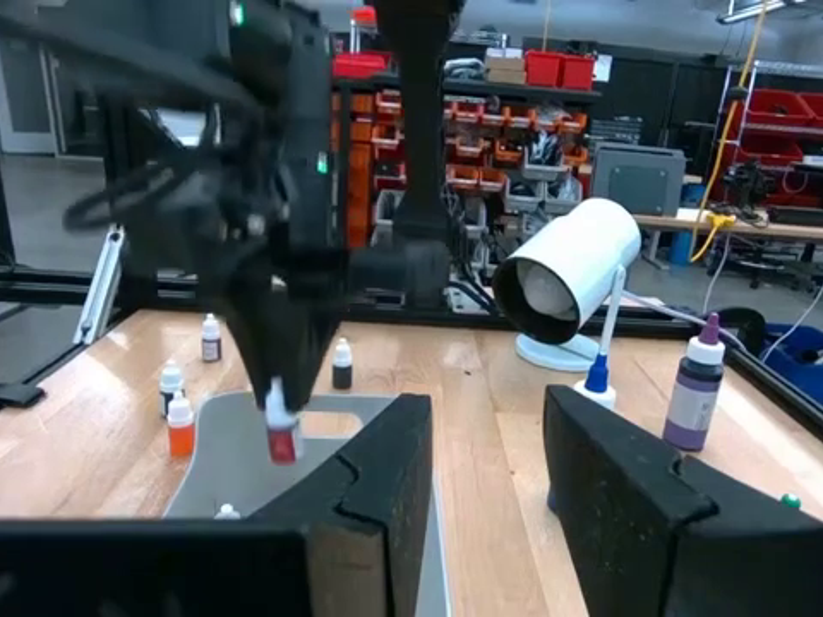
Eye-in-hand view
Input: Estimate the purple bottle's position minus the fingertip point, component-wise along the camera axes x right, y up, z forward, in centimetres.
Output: (19.4, -5.4, 32.9)
